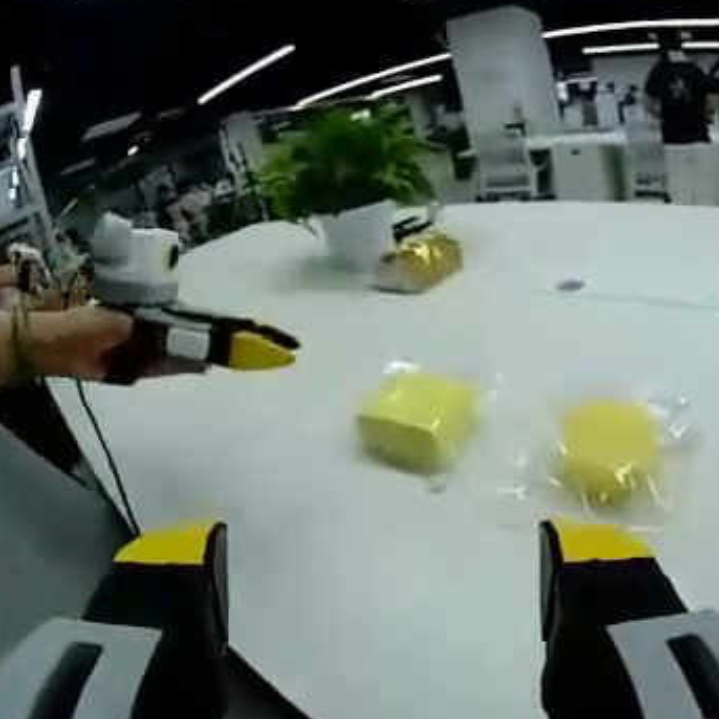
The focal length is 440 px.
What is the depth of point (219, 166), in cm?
531.3
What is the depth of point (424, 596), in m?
0.245
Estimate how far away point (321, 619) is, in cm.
24.2
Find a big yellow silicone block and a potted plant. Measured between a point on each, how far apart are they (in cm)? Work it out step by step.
Big yellow silicone block: pixel (418, 418), depth ≈ 35.4 cm
Potted plant: pixel (340, 170), depth ≈ 77.8 cm
Gap across the image ≈ 38.3 cm
Depth gap = 77.8 - 35.4 = 42.4 cm
Total distance = √(gap across the image² + depth gap²) = √(38.3² + 42.4²) = 57.1 cm
